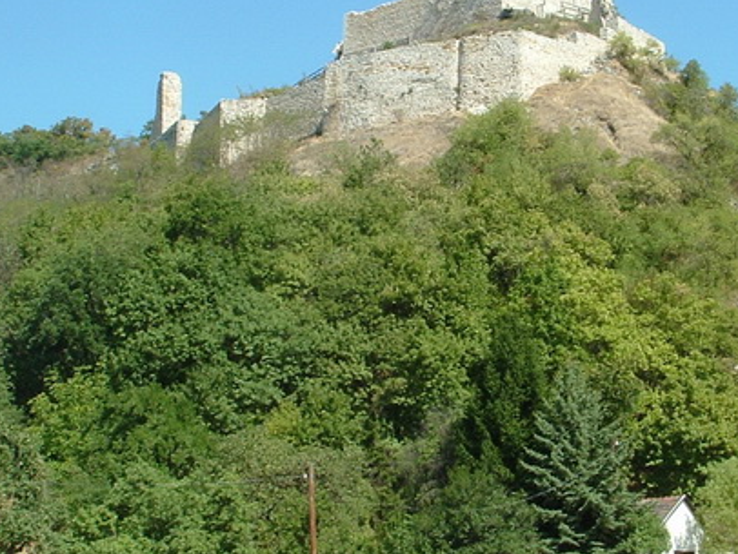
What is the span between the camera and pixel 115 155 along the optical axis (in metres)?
70.4

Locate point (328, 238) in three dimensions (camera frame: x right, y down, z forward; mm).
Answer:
(-1468, -1377, 50133)

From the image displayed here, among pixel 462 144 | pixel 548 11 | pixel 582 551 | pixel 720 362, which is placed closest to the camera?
pixel 582 551

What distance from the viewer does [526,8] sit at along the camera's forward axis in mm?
65400

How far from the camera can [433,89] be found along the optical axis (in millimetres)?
61537

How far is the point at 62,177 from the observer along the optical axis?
7038cm

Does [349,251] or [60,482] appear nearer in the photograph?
[60,482]

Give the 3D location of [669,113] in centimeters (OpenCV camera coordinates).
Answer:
(1346, -732, 6163)

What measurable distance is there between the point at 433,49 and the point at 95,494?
33.3m

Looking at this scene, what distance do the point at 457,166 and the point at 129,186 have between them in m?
15.7

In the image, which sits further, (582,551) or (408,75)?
(408,75)

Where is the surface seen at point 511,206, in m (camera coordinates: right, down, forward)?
(5.12, -2.54, 49.63)

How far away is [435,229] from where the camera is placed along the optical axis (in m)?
50.1

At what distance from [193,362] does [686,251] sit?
694 inches

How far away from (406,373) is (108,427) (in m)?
9.44

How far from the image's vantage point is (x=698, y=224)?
49.5 m

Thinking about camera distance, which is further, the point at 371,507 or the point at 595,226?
the point at 595,226

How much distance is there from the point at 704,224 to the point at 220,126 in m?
26.0

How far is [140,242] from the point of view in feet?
164

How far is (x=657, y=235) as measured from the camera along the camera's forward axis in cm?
4914

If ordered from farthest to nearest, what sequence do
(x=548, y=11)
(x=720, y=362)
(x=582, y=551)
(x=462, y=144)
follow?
1. (x=548, y=11)
2. (x=462, y=144)
3. (x=720, y=362)
4. (x=582, y=551)

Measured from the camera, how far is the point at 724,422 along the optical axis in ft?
129

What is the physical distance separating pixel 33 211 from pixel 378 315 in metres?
20.6
